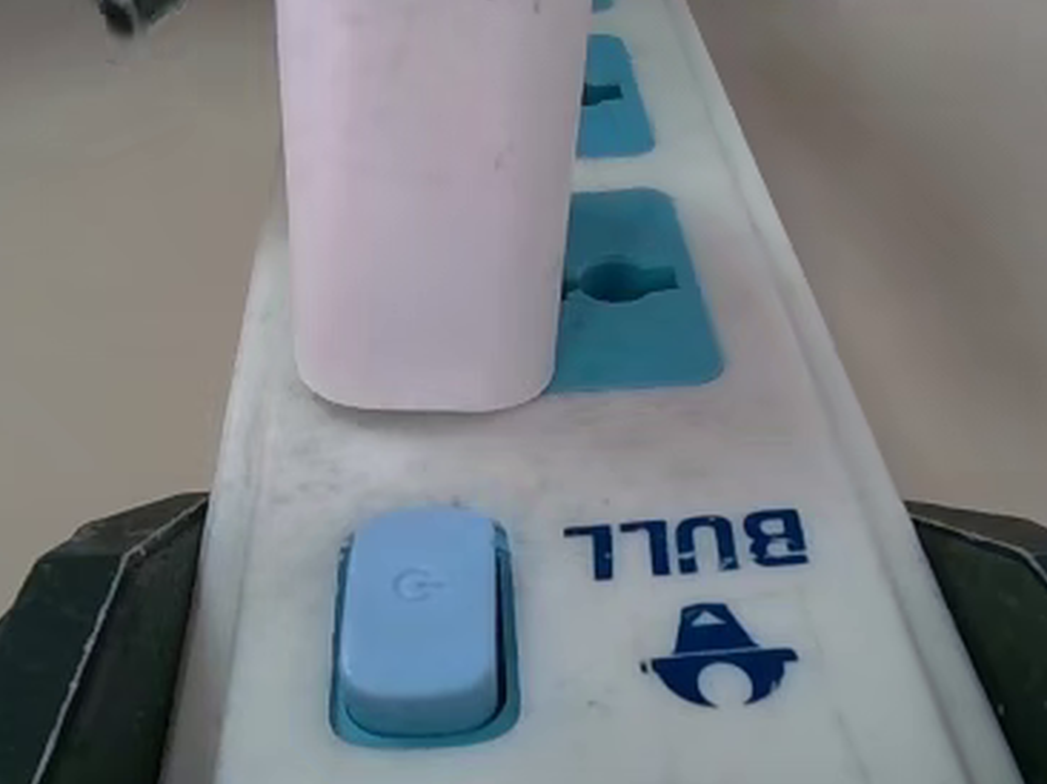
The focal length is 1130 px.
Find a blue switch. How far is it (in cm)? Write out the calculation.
Location: (419, 590)
Opposite edges: (338, 622), (499, 622)
Apparent span = 499 - 338 = 161 px
Physical span ≈ 1.1 cm
Distance = focal length * physical span / apparent span = 1130 * 1.1 / 161 = 7.7 cm
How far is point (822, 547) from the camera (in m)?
0.084
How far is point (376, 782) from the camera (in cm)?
7.2
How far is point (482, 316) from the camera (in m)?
0.091
